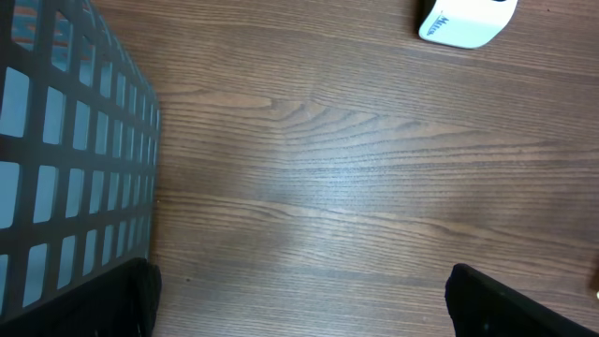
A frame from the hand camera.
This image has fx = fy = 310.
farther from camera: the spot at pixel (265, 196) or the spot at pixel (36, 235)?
the spot at pixel (265, 196)

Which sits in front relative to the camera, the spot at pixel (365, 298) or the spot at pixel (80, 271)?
the spot at pixel (80, 271)

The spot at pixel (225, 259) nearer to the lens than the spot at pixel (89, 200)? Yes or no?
no

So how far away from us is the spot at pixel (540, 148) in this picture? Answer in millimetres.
around 392 mm

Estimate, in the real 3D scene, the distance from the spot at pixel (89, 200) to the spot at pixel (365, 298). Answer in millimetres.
around 303 mm

